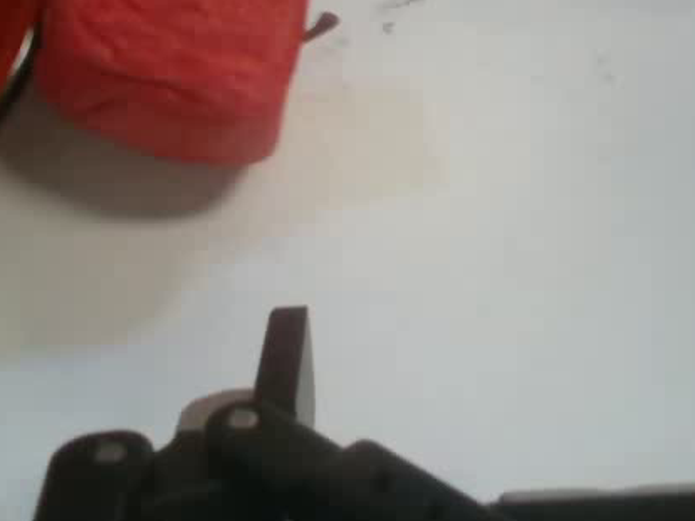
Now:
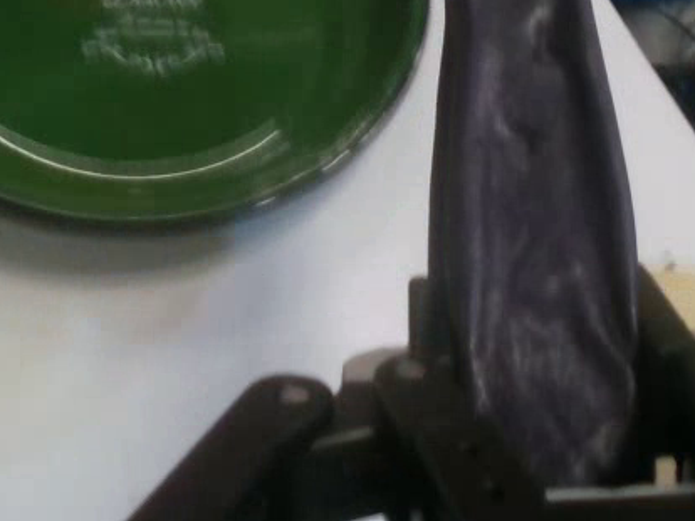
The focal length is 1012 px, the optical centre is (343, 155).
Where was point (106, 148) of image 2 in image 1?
out of view
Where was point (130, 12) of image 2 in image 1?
out of view
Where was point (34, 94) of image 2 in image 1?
out of view
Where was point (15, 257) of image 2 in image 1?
out of view
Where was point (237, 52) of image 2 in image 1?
out of view
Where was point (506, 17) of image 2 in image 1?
out of view
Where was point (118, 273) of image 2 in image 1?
out of view
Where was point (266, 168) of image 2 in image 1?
out of view
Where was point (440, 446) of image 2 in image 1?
on the gripper
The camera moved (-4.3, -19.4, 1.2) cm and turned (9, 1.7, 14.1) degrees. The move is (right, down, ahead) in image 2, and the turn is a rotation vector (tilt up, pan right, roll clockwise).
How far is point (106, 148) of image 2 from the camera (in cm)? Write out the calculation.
Match in image 1: out of view, so can't triangulate
Depth ≈ 37.3 cm
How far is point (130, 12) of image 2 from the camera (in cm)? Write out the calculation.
Match in image 1: out of view, so can't triangulate
Depth ≈ 40.1 cm
